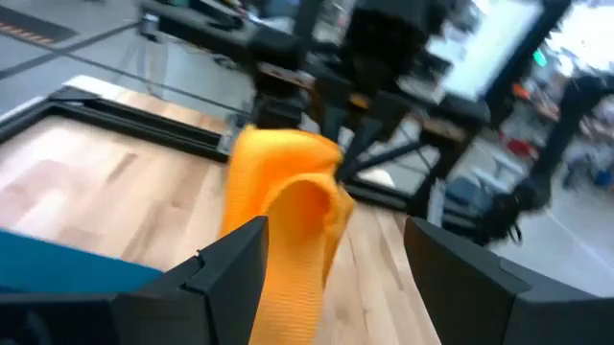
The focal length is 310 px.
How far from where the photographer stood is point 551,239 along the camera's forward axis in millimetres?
3014

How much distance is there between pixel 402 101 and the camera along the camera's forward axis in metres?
0.217

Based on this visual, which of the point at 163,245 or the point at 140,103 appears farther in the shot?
the point at 140,103

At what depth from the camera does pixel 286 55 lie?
0.232m

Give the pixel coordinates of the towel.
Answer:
(292,220)

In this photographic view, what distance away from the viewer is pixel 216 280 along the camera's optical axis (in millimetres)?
62

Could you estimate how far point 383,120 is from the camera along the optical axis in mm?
223

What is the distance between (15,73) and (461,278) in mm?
2861

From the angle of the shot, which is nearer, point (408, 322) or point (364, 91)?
point (364, 91)

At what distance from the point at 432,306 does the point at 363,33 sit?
18.8 cm

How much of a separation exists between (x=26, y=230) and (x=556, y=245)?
12.393 ft

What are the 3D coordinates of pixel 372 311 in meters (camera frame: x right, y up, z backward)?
(0.090, -0.194, -0.442)

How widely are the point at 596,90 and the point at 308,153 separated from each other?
70.6cm

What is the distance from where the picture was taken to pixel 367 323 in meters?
0.422

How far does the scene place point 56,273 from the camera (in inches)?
11.51

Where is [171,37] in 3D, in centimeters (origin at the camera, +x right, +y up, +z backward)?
(-37.1, 37.0, -82.5)

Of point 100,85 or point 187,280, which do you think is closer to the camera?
point 187,280

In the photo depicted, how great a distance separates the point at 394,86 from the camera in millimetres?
231
